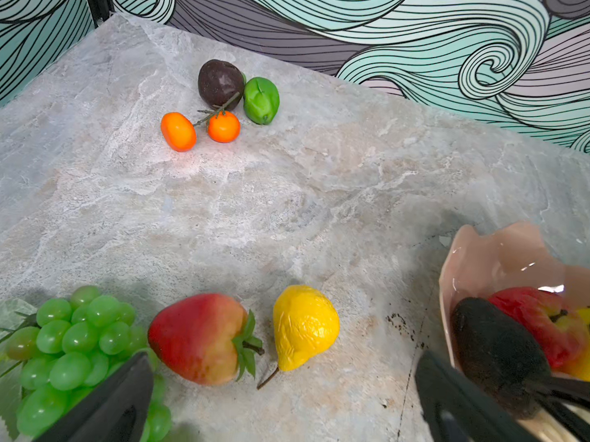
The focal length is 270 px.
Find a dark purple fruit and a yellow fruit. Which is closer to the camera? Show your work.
Dark purple fruit: at (220, 79), depth ≈ 35.3 cm
Yellow fruit: at (304, 312), depth ≈ 20.7 cm
Comparison: 20.7 < 35.3
Closer to the camera: yellow fruit
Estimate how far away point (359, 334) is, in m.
0.260
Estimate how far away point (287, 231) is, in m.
0.306
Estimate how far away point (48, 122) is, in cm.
31.6
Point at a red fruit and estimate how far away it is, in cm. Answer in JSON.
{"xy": [534, 307], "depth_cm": 23.6}
